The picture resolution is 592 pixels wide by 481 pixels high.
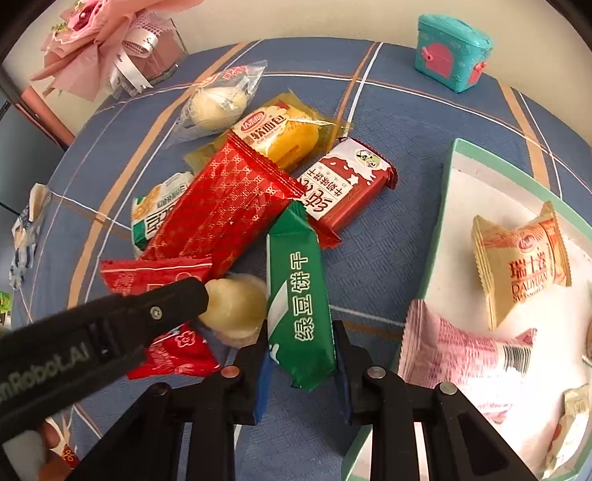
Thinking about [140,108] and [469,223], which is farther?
[140,108]

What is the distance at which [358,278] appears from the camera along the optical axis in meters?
0.139

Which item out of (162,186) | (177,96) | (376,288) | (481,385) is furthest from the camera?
(177,96)

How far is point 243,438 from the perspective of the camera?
11.1cm

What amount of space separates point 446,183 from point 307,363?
5.13 inches

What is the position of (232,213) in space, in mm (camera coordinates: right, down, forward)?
(-36, -16, 133)

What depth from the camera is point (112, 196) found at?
21.4cm

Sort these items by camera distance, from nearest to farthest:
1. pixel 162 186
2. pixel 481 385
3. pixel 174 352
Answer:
pixel 481 385, pixel 174 352, pixel 162 186

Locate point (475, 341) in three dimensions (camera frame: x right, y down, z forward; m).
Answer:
(0.079, 0.043, 0.077)

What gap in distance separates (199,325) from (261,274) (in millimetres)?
55

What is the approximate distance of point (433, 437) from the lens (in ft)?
0.150

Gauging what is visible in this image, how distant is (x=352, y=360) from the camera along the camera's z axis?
81 millimetres

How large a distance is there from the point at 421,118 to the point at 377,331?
0.602 feet

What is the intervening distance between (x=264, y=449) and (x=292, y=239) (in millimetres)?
130

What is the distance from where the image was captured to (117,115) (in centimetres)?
31.1

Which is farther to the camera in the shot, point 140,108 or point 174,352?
point 140,108

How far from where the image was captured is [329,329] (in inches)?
3.54

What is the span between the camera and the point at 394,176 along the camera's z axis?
138mm

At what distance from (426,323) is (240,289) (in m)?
0.091

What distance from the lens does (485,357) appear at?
0.236ft

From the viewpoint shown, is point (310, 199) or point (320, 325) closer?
point (320, 325)

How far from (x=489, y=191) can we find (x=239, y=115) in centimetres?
22.0

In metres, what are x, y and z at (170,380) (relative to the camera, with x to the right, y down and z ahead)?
(-0.090, 0.097, 0.132)
